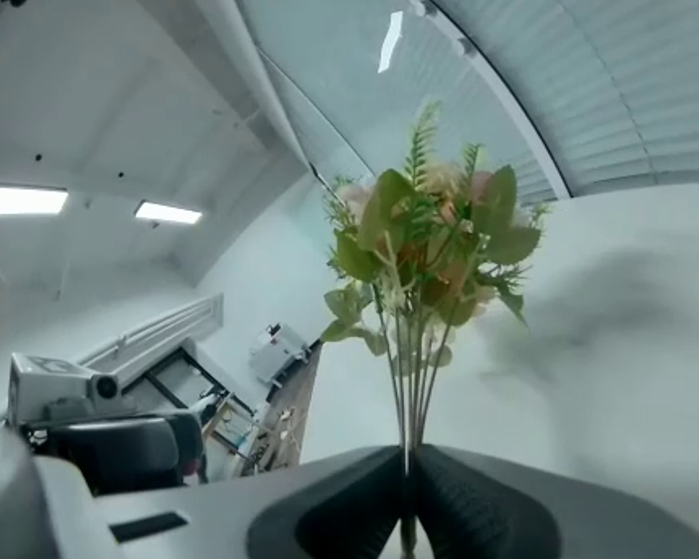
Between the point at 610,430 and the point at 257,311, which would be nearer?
the point at 610,430

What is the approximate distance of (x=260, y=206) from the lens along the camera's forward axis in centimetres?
391.9

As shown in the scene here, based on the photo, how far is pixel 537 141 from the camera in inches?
13.18

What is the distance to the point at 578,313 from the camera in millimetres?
155

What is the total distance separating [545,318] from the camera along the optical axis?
0.183 meters

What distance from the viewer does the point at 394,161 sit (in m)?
1.020

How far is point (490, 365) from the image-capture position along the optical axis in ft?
0.632

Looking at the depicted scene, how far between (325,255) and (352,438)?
12.486ft

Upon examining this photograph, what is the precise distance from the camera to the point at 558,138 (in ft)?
0.968

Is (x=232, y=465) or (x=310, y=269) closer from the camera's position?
(x=232, y=465)

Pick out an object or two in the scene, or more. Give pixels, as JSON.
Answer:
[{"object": "blooms", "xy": [427, 238]}]

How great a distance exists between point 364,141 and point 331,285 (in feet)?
9.838

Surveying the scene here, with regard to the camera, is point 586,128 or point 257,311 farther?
point 257,311

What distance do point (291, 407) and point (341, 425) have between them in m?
2.868

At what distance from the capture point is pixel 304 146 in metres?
2.750

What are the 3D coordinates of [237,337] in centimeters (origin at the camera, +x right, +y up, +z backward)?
(-193.0, -93.4, -405.9)

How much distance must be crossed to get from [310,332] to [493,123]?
4.007 metres

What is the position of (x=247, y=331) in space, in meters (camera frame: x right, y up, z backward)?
(-1.740, -0.825, -4.053)
